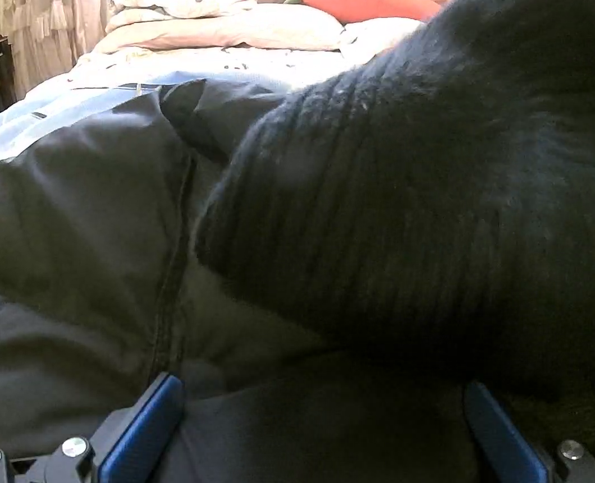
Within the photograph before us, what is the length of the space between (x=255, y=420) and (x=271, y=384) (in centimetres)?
1.4

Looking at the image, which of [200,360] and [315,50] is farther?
[315,50]

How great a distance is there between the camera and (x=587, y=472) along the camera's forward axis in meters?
0.042

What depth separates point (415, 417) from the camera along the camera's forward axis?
9.1 centimetres

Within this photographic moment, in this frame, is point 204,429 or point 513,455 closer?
point 513,455

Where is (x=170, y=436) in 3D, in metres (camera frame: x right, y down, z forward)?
(-0.041, 0.059, 0.090)

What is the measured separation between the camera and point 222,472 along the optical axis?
0.264 feet

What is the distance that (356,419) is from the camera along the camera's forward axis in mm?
93

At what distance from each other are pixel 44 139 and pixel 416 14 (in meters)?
1.043

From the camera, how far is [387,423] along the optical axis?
0.091 metres

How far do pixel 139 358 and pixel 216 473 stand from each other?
0.050m

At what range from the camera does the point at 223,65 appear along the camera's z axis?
51.5 centimetres

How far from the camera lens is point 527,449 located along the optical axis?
59mm

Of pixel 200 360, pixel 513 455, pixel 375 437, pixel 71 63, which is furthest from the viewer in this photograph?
pixel 71 63

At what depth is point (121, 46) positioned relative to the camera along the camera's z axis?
2.257 ft

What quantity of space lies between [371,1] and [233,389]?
41.41 inches

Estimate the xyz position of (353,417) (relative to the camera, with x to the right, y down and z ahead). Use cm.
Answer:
(1.7, 5.3, 9.4)

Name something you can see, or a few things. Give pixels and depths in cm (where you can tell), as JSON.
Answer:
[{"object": "large black padded jacket", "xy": [59, 235]}, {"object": "light blue sheet", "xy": [59, 112], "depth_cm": 32.3}]
